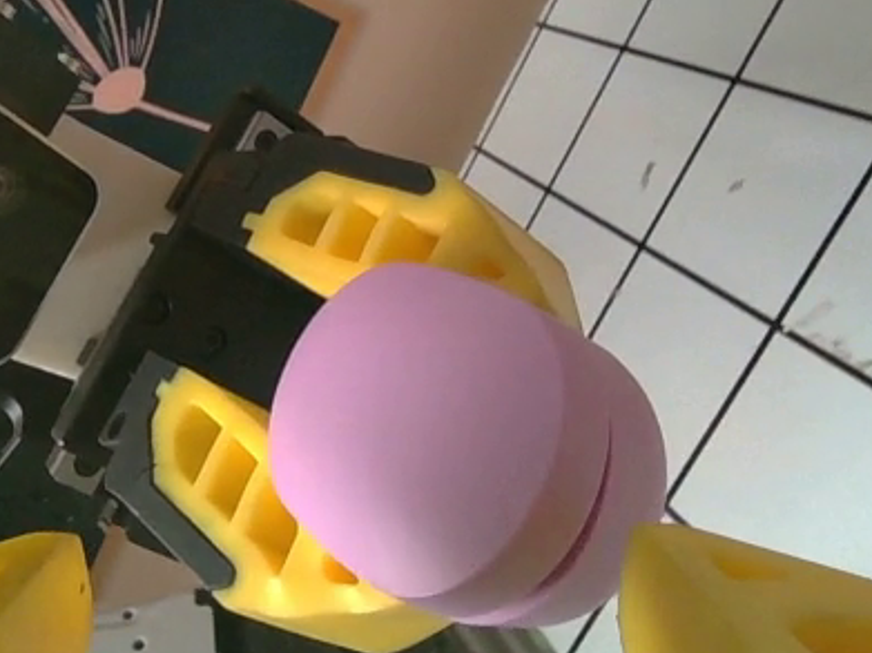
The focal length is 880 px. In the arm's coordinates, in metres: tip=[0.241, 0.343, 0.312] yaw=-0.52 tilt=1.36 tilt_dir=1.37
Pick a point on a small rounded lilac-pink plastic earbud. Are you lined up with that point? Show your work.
Small rounded lilac-pink plastic earbud: at (464, 451)
Spot straight below the gripper: (489, 606)
Error right in the image ≈ 0.006 m (measured in the arm's xy plane; from this camera angle, the point appears left of the landing spot)
Error up in the image ≈ 0.016 m
Image right, in the arm's axes = (cos(yaw), sin(yaw)) = (cos(-0.52), sin(-0.52)) = (0.868, -0.497)
Image up, in the arm's axes = (-sin(yaw), cos(yaw)) = (0.497, 0.868)
Move = error right × image right + error up × image up = 0.006 × (0.868, -0.497) + 0.016 × (0.497, 0.868) = (0.013, 0.011) m
New position = tip + move = (0.241, 0.343) + (0.013, 0.011) = (0.254, 0.354) m
Distance to move = √(0.013² + 0.011²) = 0.017 m
Lined up (within 0.02 m)? 0.017 < 0.02, so yes
